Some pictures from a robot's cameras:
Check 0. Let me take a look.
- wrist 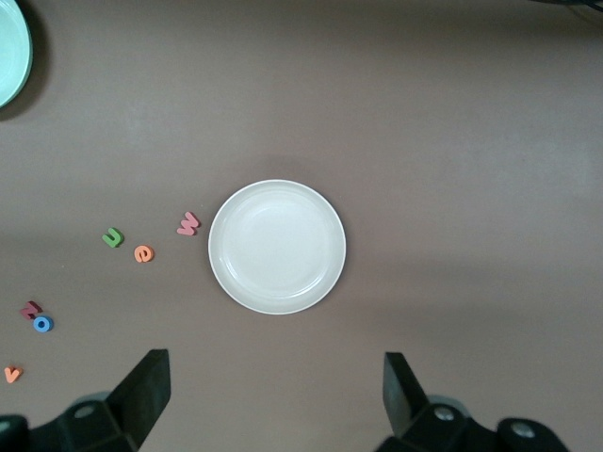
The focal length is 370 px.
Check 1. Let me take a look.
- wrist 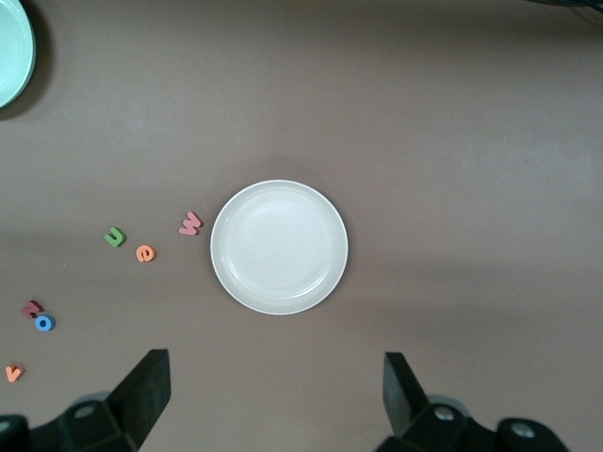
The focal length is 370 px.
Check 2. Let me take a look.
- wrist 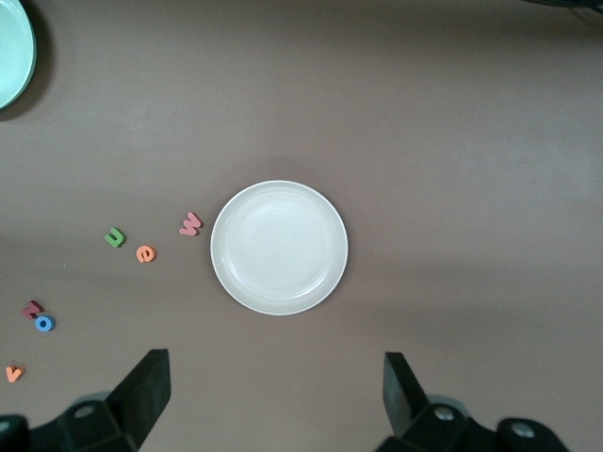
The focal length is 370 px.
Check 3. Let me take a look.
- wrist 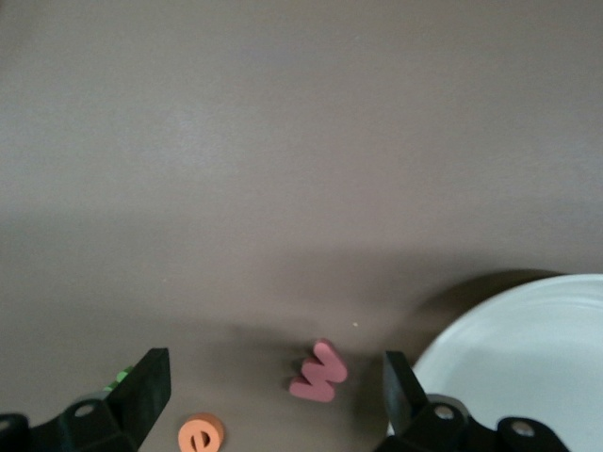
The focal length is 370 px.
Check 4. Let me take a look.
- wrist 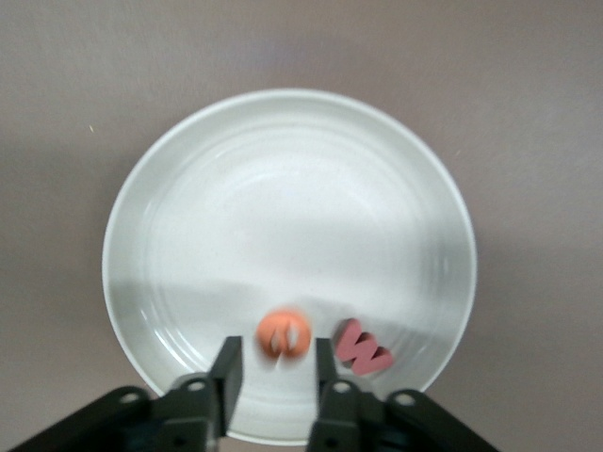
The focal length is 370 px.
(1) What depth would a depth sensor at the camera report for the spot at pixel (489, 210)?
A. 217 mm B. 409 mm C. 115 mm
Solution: A. 217 mm
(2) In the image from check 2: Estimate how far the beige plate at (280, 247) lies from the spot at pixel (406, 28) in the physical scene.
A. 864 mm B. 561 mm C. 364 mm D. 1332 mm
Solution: C. 364 mm
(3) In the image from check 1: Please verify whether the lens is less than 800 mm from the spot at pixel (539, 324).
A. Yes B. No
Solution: A. Yes
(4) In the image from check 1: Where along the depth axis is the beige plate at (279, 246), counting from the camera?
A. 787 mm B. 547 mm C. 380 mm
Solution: B. 547 mm
